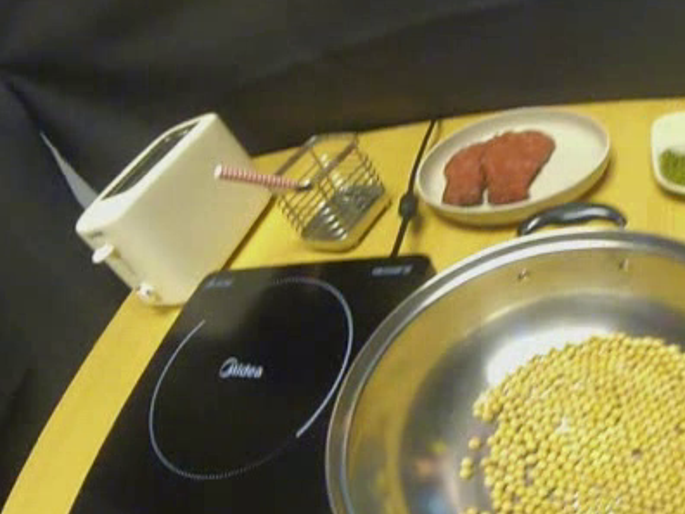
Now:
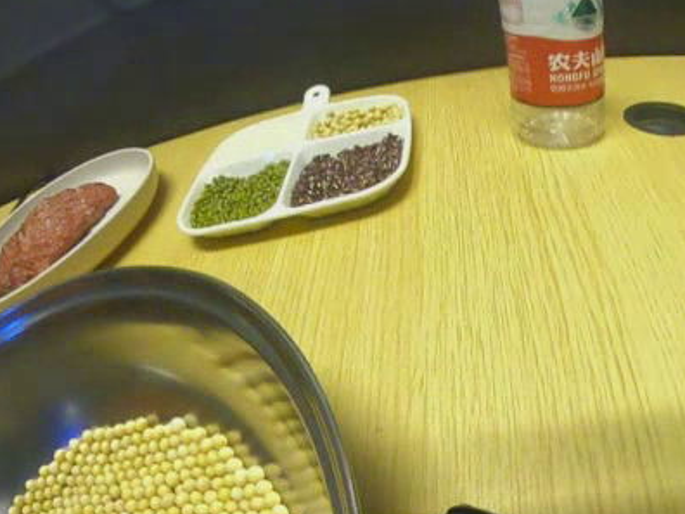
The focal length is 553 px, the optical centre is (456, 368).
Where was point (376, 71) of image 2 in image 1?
out of view
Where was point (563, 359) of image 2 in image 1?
out of view
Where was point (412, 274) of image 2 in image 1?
out of view
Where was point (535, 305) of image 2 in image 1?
out of view
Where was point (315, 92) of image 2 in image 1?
out of view
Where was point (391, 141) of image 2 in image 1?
out of view
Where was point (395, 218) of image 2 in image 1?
out of view
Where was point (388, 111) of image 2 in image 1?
out of view
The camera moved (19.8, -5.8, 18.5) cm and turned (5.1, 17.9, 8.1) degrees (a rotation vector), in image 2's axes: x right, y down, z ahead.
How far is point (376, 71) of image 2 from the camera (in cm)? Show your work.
In image 1: out of view, so can't triangulate
Estimated depth ≈ 42.8 cm
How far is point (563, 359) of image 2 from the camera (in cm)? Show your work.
In image 1: out of view, so can't triangulate
Estimated depth ≈ 21.8 cm
